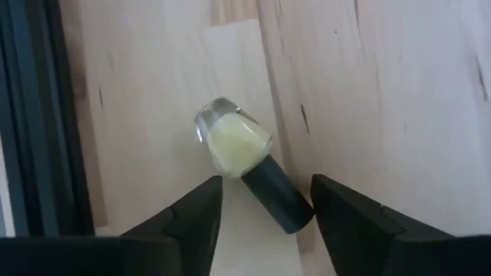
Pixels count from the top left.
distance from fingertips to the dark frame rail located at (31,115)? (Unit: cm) 11
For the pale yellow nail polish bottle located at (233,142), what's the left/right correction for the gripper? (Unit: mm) left: 15
